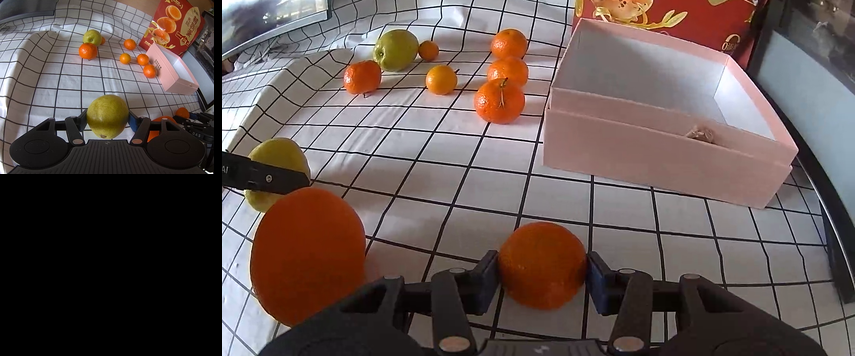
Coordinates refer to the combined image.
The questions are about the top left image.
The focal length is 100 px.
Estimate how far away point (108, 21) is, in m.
0.315
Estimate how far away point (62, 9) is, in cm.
25.3
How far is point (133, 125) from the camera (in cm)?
10.7
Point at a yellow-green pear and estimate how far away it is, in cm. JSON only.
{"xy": [107, 116], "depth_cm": 10.9}
